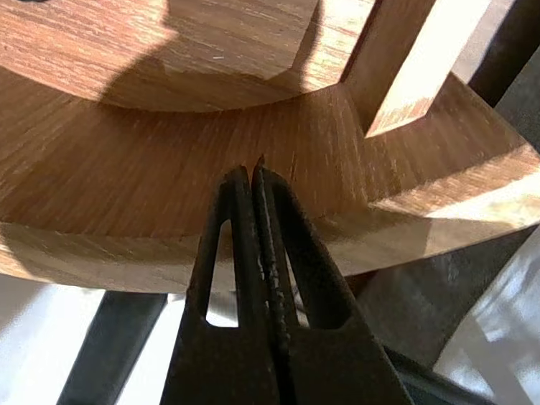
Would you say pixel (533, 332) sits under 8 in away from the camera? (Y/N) N
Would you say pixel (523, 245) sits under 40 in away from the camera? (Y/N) Y
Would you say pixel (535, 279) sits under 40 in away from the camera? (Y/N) Y
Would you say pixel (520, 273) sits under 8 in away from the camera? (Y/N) N
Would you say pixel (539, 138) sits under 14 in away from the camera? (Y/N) N
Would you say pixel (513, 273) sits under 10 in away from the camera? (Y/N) N
